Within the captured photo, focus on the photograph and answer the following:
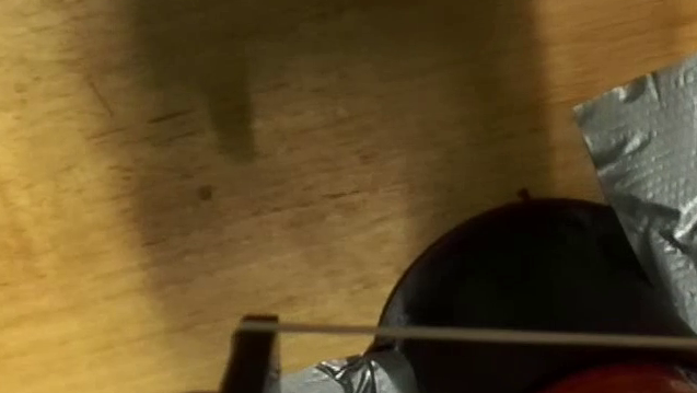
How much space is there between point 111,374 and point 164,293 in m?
0.033

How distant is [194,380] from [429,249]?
0.275ft

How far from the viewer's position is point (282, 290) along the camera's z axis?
0.789 ft

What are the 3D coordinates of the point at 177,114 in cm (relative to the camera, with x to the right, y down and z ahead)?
(-4.7, -2.2, 22.1)

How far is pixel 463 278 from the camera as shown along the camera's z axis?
0.228 metres

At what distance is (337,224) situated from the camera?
0.235 m

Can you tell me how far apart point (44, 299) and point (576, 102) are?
16.4 centimetres

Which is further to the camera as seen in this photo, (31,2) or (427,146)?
(427,146)

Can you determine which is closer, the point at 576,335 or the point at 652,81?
the point at 576,335

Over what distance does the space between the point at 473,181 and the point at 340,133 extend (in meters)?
0.042

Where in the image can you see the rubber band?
(513, 336)

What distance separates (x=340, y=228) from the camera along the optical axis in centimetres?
23.5

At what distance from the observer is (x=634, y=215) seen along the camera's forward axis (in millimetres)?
238

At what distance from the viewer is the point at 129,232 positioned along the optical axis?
0.231 meters

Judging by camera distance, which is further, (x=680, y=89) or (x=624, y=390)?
(x=680, y=89)

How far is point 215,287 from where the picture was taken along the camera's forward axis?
9.39 inches

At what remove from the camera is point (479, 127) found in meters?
0.229

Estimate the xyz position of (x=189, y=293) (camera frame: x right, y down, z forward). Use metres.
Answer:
(-0.047, 0.029, 0.238)
